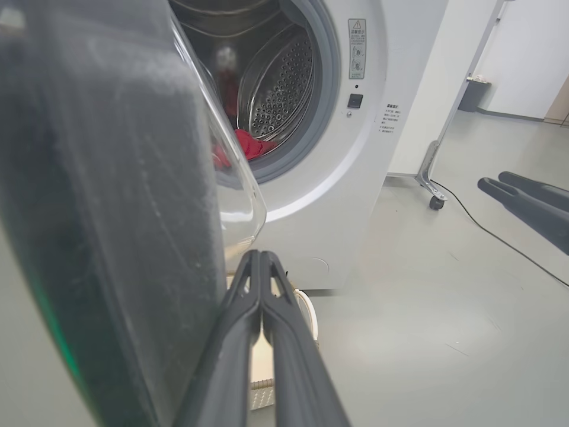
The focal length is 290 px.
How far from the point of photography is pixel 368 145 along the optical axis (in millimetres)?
485

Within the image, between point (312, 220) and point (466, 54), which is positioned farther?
point (466, 54)

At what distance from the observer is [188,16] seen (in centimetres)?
62.3

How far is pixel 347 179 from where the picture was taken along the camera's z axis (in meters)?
0.519

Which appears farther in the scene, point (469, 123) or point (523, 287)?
point (469, 123)

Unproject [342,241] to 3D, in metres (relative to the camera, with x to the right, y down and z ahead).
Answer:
(0.116, 0.058, 0.606)

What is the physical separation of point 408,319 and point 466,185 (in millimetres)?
971

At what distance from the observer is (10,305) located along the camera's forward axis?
53.4 centimetres

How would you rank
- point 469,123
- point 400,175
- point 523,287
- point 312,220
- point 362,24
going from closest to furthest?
point 362,24 < point 312,220 < point 523,287 < point 400,175 < point 469,123

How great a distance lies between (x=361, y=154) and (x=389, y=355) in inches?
16.22

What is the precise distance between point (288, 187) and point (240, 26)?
0.404m

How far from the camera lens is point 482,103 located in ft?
9.389

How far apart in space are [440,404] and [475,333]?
0.230 meters

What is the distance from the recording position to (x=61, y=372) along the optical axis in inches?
18.00

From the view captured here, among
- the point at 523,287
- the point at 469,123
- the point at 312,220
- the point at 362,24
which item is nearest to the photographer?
the point at 362,24

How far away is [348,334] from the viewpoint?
2.081 feet

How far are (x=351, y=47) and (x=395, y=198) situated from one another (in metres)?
0.869

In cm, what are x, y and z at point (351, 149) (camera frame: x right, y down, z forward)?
(11.2, -10.6, 50.1)

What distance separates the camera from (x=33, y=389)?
427 mm

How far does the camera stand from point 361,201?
0.554 m

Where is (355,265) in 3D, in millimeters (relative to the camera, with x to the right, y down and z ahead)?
(192, 146, 821)

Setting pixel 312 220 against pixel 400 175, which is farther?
pixel 400 175

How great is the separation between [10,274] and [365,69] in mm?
838
